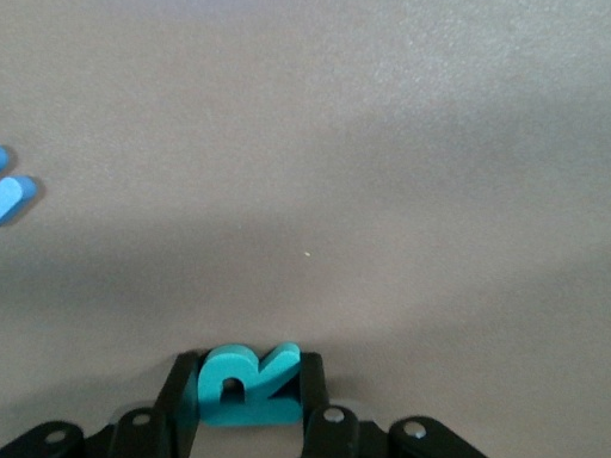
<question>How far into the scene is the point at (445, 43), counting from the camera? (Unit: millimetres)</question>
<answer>~142 mm</answer>
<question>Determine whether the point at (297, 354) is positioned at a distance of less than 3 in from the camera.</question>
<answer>no</answer>
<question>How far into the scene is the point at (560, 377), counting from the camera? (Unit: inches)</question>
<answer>~6.3 in</answer>
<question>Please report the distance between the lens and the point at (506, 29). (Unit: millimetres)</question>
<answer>~142 mm</answer>
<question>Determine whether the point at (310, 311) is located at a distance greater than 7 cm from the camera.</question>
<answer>yes</answer>
